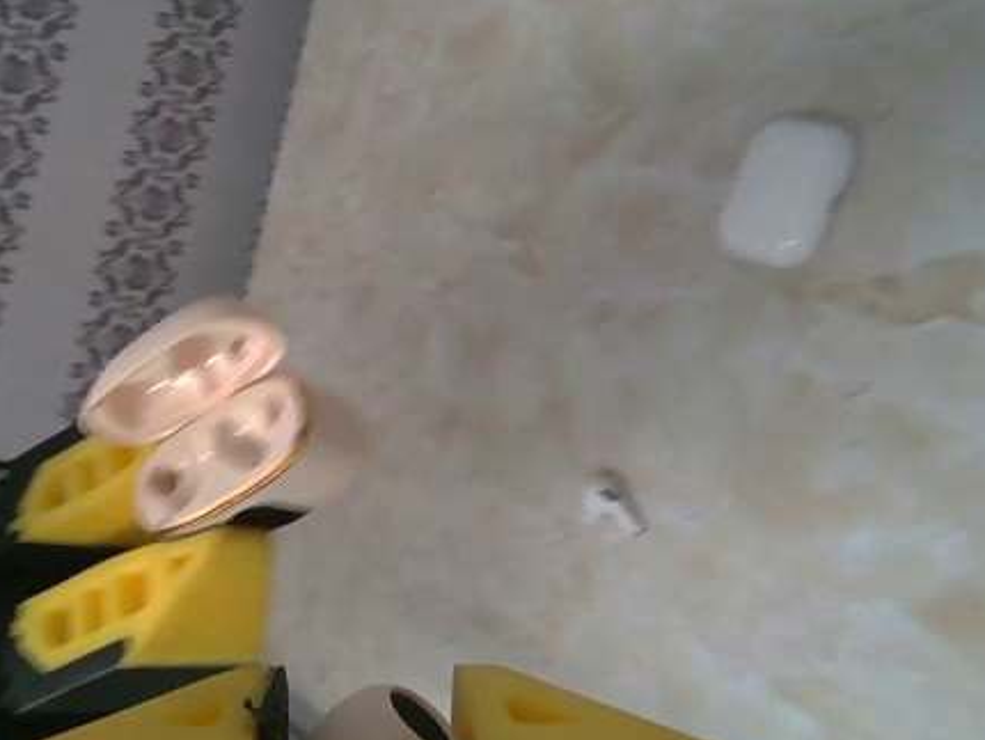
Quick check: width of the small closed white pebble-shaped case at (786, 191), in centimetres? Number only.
4.3
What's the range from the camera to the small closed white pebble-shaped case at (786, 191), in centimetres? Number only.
36.2
